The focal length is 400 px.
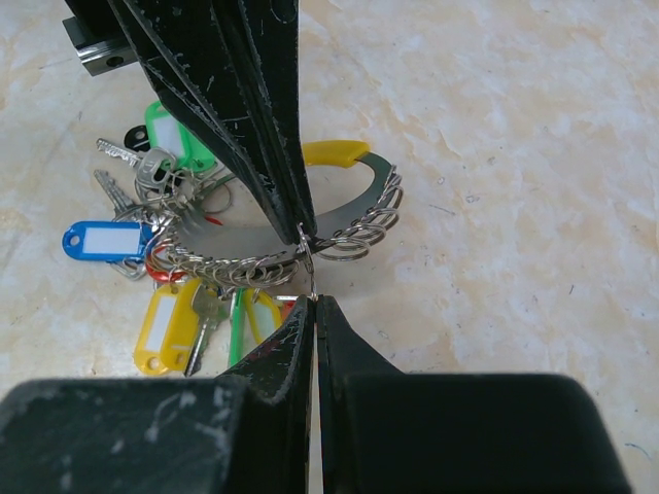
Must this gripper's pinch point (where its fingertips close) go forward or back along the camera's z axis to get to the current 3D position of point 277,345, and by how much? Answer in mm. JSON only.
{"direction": "back", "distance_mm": 53}

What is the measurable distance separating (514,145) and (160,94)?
0.837 ft

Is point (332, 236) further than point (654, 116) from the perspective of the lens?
No

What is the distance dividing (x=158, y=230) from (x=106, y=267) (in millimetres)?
36

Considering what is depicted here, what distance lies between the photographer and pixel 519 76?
32.6 centimetres

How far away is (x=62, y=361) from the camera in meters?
0.203

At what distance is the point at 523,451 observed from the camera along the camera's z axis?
3.0 cm

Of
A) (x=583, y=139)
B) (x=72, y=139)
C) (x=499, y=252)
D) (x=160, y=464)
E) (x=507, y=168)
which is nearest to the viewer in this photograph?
(x=160, y=464)

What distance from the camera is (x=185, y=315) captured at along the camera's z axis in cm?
21.1

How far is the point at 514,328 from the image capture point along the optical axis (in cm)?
25.6

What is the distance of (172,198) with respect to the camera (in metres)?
0.225

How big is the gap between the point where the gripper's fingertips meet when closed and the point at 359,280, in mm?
100

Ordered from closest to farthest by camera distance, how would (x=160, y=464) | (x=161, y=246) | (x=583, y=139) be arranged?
1. (x=160, y=464)
2. (x=161, y=246)
3. (x=583, y=139)

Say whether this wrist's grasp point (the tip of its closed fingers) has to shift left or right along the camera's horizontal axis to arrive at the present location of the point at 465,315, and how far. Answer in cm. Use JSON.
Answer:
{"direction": "right", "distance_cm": 8.9}

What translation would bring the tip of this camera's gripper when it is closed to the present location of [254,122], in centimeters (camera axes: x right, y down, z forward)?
(-1.8, -5.8, -3.0)

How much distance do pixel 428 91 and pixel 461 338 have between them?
0.599 feet

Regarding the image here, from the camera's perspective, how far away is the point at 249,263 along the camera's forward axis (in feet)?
0.530

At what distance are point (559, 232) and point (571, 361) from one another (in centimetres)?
9.0

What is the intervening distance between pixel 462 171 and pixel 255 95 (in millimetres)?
206

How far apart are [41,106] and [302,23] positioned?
0.604 ft

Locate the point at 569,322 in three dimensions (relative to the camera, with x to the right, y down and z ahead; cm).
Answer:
(15.9, 4.8, 26.5)

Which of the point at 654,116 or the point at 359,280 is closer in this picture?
the point at 359,280

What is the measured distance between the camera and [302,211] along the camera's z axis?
144 mm

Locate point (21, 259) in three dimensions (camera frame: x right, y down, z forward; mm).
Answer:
(-165, 5, 214)

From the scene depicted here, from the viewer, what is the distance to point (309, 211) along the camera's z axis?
0.475ft

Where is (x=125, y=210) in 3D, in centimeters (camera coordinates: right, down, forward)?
(-11.7, -2.3, 23.0)

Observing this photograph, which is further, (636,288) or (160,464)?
(636,288)
